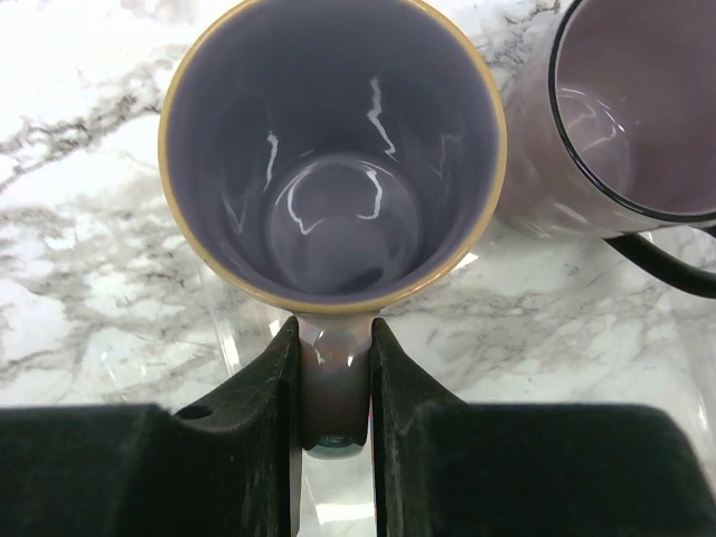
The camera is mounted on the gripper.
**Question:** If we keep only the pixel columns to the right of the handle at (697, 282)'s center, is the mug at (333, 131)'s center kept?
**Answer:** no

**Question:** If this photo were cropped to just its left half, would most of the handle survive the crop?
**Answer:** no

